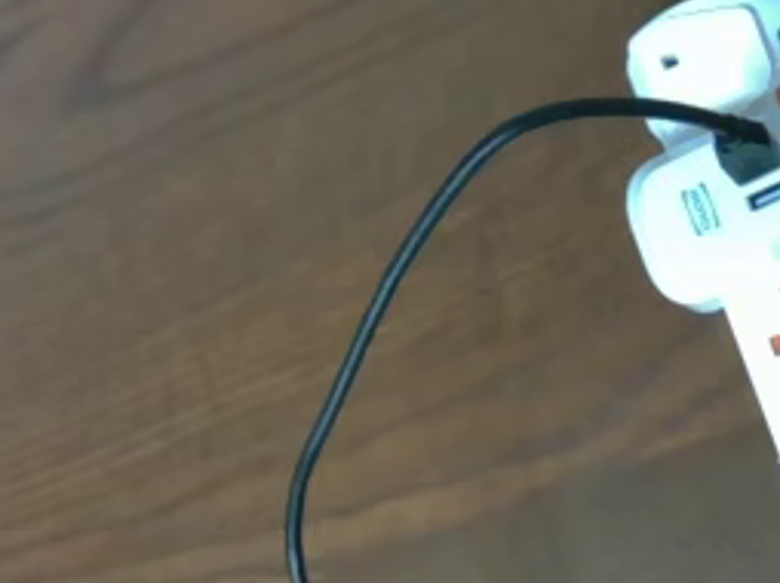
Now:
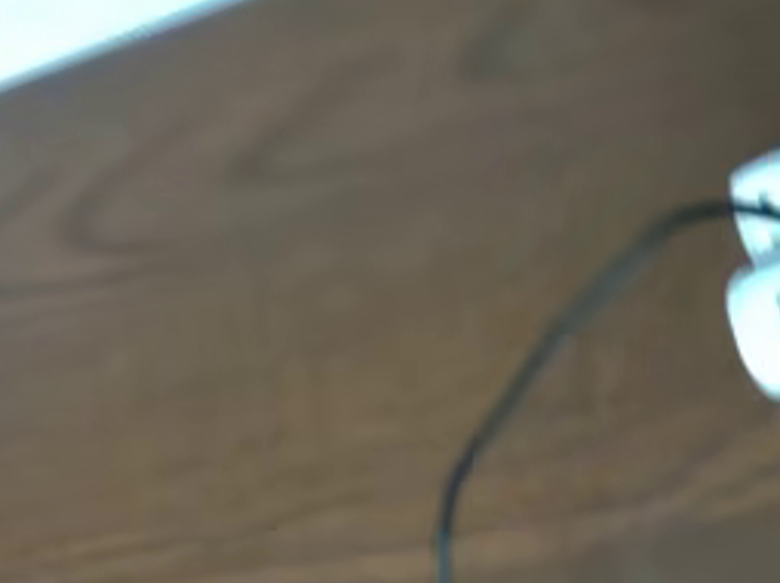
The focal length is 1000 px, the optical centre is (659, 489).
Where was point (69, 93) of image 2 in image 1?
out of view
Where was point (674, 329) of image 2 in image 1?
[587, 233]
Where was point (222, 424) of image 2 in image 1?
[110, 396]
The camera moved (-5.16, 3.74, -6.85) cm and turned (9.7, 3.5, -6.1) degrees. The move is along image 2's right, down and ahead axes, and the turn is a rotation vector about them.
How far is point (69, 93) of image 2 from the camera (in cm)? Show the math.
In image 1: out of view, so can't triangulate
Depth by eye ≈ 55.9 cm
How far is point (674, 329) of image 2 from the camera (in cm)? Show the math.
In image 1: (587, 233)
Lens distortion: small
With the camera's turn undone = (587, 233) rotated by (-9.7, -3.5, 6.1) degrees = (546, 397)
Disparity in x = 546 - 674 = -128 px
Pixels from centre = 546 - 659 = -113 px
Depth = (focal length × move right - pixels from centre × move ahead) / disparity = (1000 × (-5.16) - (-113) × (-6.85)) / (-128) = (-5160 - 774.05) / (-128) = -5934.05 / (-128) = 46.4 cm
